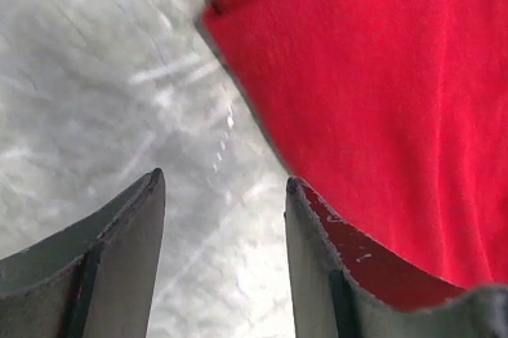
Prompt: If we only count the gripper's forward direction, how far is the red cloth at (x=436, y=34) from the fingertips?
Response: about 8.0 centimetres

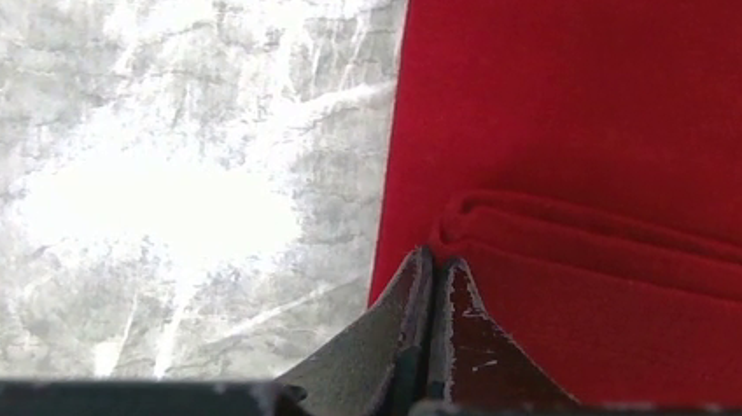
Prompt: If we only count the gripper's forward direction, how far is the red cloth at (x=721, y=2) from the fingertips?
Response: about 4.8 centimetres

